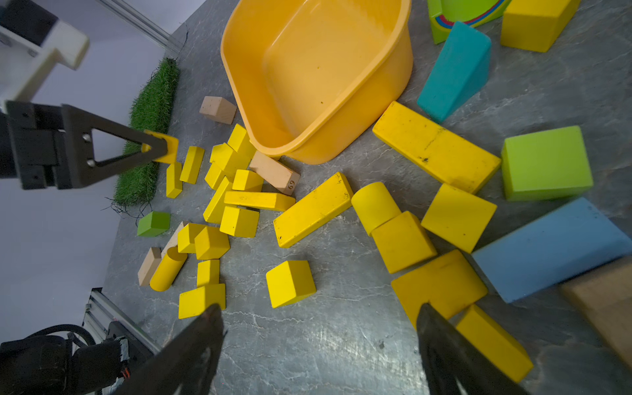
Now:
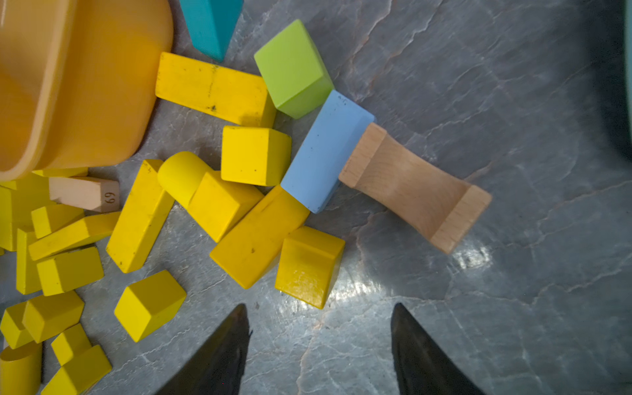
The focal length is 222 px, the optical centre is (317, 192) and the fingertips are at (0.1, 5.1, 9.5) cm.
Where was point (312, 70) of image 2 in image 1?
[580, 178]
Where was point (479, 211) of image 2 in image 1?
out of view
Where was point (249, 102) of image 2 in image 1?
[467, 170]
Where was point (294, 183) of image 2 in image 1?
[491, 262]
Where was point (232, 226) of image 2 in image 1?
[412, 267]
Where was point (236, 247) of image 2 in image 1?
[414, 289]
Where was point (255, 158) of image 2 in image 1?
[469, 224]
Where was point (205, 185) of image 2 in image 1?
[400, 222]
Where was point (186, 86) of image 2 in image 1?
[404, 133]
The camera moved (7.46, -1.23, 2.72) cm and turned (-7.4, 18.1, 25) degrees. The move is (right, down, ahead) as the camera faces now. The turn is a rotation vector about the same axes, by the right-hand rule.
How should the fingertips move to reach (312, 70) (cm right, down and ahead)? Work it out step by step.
Match in image 1: (580, 178)
Lens distortion: small
With the camera's turn undone = (580, 178) rotated by (7.4, -18.1, -25) degrees = (435, 81)
Parallax in x = 435 - 312 = 123 px
Pixels from centre = 435 - 317 = 118 px
Depth = (focal length * move right - pixels from centre * move ahead) / parallax = (222 * 7.46 - 118 * 2.72) / 123 = (1656.12 - 320.96) / 123 = 1335.16 / 123 = 10.9 cm
Right of the camera: about -0.2 cm
Down from the camera: about -5.6 cm
Offset = (right, down, depth) - fingertips = (-0.2, -5.6, 10.9) - (0.1, 5.1, 9.5) = (-0.3, -10.7, 1.4) cm
Would closing now pinch that exact spot? no
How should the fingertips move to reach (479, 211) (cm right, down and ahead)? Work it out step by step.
Match in image 1: out of view, so can't triangulate
Estimated depth: about 9.1 cm
Right of the camera = (x - centre x) * depth / focal length = (479 - 317) * 9.1 / 222 = 6.6 cm
Down from the camera = (y - centre y) * depth / focal length = (211 - 192) * 9.1 / 222 = 0.8 cm
Offset = (right, down, depth) - fingertips = (6.6, 0.8, 9.1) - (0.1, 5.1, 9.5) = (6.5, -4.3, -0.4) cm
Would closing now pinch that exact spot? no
